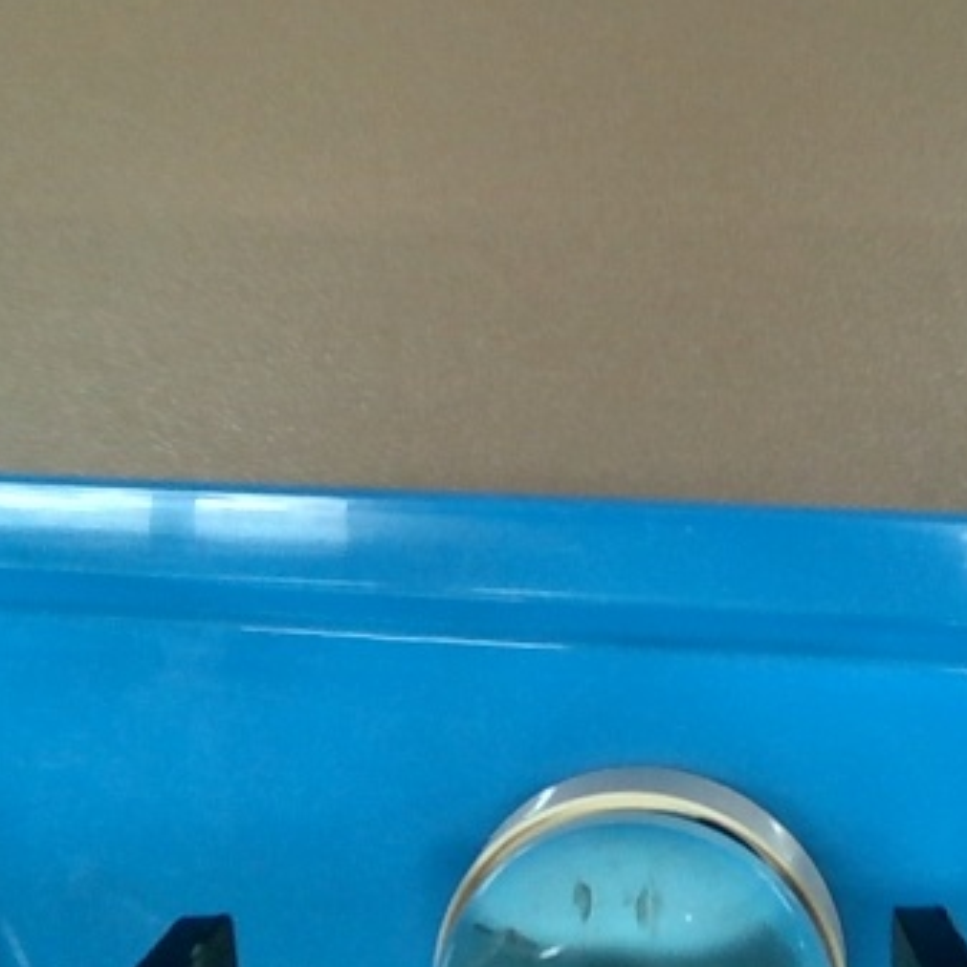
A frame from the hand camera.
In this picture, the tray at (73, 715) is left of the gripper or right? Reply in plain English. Left, that's it.
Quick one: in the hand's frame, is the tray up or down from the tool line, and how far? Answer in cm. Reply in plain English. Offset is 2.4 cm up.
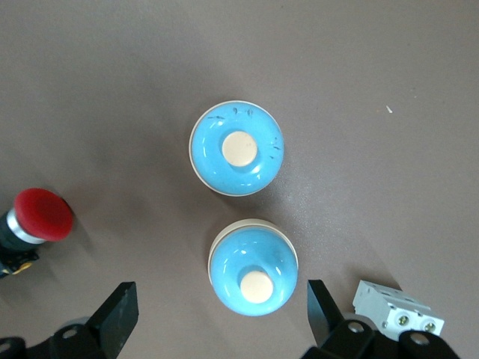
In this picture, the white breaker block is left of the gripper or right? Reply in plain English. Right, that's it.
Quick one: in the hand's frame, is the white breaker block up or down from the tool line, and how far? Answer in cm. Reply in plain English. Offset is 2.3 cm down.
